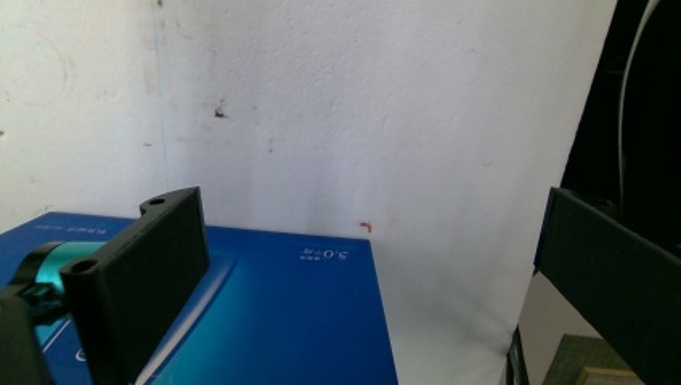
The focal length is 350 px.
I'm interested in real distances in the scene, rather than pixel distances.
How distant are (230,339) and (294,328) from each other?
3.0 centimetres

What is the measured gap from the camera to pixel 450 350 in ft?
1.02

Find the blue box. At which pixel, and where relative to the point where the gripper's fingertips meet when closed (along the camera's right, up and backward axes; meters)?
(289,320), offset (-0.035, -0.057, -0.063)

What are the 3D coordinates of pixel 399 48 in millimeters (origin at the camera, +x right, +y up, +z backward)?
(39, 96, -231)

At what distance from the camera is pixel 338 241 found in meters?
0.27

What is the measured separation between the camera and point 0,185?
25.3 cm

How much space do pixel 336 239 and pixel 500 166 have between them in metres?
0.13

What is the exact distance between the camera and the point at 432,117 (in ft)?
0.81

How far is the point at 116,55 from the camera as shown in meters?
0.23

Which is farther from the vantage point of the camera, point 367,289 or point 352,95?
point 352,95

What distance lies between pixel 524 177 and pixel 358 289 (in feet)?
0.51

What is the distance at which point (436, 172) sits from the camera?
0.850ft

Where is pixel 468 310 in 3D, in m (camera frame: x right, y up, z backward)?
(0.110, -0.101, -0.299)

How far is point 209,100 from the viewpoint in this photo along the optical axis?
0.24m

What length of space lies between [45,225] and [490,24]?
331 millimetres

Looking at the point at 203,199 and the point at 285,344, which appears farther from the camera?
the point at 203,199

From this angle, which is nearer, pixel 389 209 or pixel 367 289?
pixel 367 289

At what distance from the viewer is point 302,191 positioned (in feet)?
0.86
